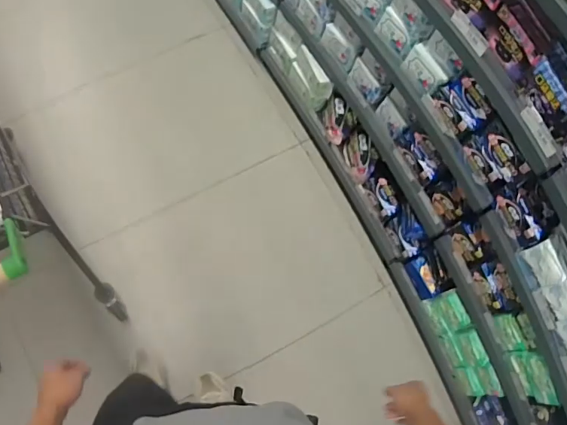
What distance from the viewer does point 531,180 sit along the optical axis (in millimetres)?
951

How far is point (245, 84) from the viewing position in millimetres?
1674

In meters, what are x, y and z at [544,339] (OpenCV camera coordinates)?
(0.649, 0.299, 0.981)

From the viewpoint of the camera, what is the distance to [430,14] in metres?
0.908

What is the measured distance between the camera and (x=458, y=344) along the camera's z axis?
131.7cm

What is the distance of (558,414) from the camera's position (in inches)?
40.98

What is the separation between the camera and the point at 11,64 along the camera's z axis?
5.915 ft

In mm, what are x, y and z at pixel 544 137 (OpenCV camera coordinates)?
(500, -140, 775)

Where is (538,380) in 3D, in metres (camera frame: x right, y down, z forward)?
(0.694, 0.433, 1.045)

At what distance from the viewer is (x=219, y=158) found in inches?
64.19

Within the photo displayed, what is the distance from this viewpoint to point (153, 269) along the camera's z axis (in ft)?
4.943

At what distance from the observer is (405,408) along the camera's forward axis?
0.669 metres
